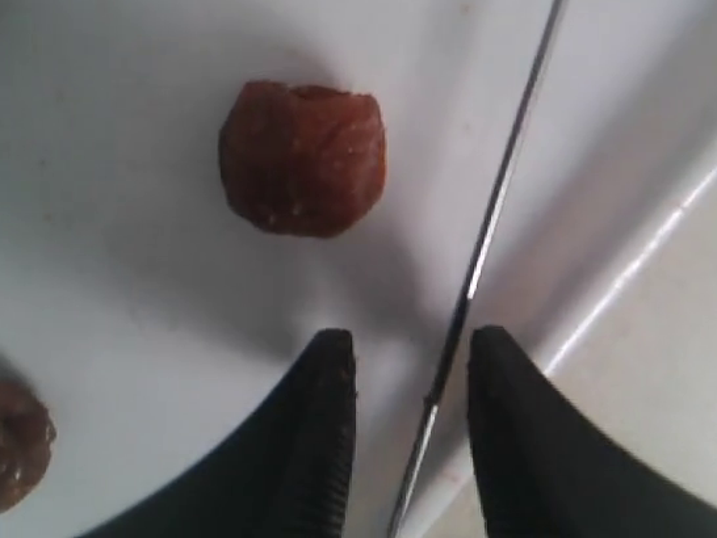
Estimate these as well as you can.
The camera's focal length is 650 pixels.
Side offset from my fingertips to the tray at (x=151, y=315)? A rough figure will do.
left by 5 centimetres
